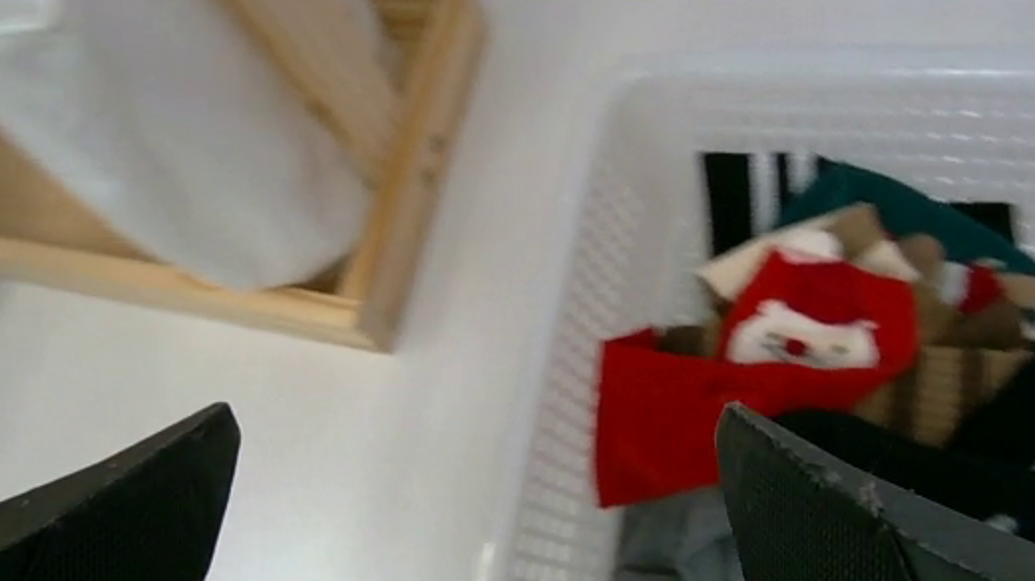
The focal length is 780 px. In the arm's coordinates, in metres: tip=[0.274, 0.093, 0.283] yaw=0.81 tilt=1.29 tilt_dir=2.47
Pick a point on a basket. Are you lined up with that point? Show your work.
Basket: at (1022, 130)
Going straight down, the gripper lands at: (621, 553)
Gap right in the image ≈ 0.190 m
Gap up in the image ≈ 0.164 m
Image right, in the arm's axes = (cos(yaw), sin(yaw)) = (cos(0.81), sin(0.81)) = (0.689, 0.724)
Image up, in the arm's axes = (-sin(yaw), cos(yaw)) = (-0.724, 0.689)
Move = gap right * image right + gap up * image up = 0.190 * (0.689, 0.724) + 0.164 * (-0.724, 0.689) = (0.012, 0.251) m
Goal = tip + move = (0.274, 0.093) + (0.012, 0.251) = (0.286, 0.344) m
Length of the move = sqrt(0.012^2 + 0.251^2) = 0.251 m
Lined up (within 0.02 m)? 0.251 >= 0.02, so no
